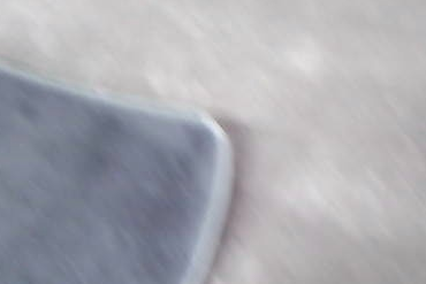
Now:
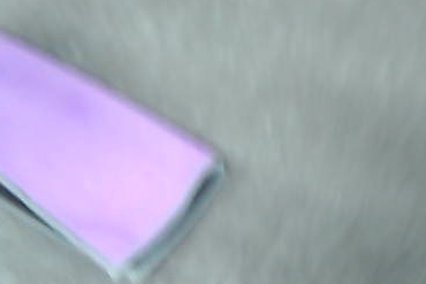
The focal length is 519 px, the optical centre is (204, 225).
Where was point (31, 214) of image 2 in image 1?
out of view
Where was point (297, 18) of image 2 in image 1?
[248, 143]
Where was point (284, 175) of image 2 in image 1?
out of view
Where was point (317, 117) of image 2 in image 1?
out of view
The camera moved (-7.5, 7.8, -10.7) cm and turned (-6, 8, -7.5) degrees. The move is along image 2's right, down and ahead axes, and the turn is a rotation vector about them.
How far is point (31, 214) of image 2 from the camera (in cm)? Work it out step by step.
Same point in image 1: out of view, so can't triangulate
Depth by eye ≈ 38.1 cm
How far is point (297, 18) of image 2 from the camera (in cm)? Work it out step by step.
Same point in image 1: (248, 143)
Lens distortion: small
Corrected for the turn = (248, 143) rotated by (6, -8, 7.5) degrees = (190, 88)
Disparity in x = 190 - 297 = -107 px
Pixels from centre = 190 - 204 = -14 px
Depth = (focal length · move right - pixels from centre · move ahead) / disparity = (519 · (-7.5) - (-14) · (-10.7)) / (-107) = (-3892.5 - 149.8) / (-107) = -4042.3 / (-107) = 37.8 cm
